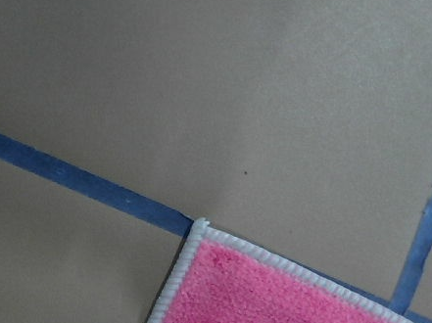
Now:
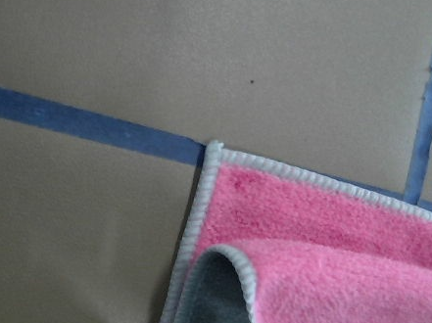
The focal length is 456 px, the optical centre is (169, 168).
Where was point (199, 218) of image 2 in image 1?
[176, 283]
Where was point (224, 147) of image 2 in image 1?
[209, 225]
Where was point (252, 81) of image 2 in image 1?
[247, 172]
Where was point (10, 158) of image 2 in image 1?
[31, 203]
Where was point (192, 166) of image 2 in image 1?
[179, 237]
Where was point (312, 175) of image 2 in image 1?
[292, 265]
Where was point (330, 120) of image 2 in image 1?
[319, 218]
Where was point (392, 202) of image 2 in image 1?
[374, 306]
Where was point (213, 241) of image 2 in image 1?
[185, 306]
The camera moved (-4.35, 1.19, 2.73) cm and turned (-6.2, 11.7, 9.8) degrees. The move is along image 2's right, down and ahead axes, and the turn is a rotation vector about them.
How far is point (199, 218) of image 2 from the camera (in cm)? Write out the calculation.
Match in image 1: (176, 283)
Lens distortion: small
Corrected for the turn = (176, 283) rotated by (6.2, -11.7, -9.8) degrees = (98, 238)
Disparity in x = 98 - 199 = -101 px
Pixels from centre = 98 - 169 = -71 px
Depth = (focal length * move right - pixels from centre * move ahead) / disparity = (456 * (-4.35) - (-71) * 2.73) / (-101) = (-1983.6 - (-193.83)) / (-101) = -1789.77 / (-101) = 17.7 cm
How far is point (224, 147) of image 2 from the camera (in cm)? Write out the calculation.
Match in image 1: (209, 225)
Lens distortion: small
Corrected for the turn = (209, 225) rotated by (6.2, -11.7, -9.8) degrees = (121, 176)
Disparity in x = 121 - 224 = -103 px
Pixels from centre = 121 - 169 = -48 px
Depth = (focal length * move right - pixels from centre * move ahead) / disparity = (456 * (-4.35) - (-48) * 2.73) / (-103) = (-1983.6 - (-131.04)) / (-103) = -1852.56 / (-103) = 18.0 cm
